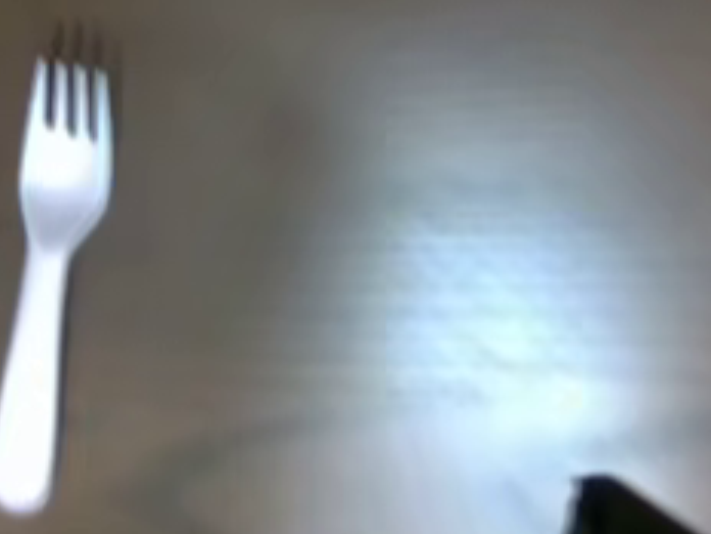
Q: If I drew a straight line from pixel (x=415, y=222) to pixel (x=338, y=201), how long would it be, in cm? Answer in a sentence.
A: As the crow flies, pixel (x=415, y=222) to pixel (x=338, y=201) is 2.1 cm.
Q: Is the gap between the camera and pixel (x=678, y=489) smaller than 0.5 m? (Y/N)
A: Y
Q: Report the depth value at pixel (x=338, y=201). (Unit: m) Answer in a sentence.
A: The estimated depth of pixel (x=338, y=201) from the camera is 0.272 m.
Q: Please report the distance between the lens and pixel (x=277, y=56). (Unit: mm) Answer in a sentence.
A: Pixel (x=277, y=56) has a depth from the camera of 253 mm.
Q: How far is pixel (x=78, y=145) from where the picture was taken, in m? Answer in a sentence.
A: Pixel (x=78, y=145) sits 0.265 m from the camera.
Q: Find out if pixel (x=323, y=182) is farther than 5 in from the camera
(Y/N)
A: Y
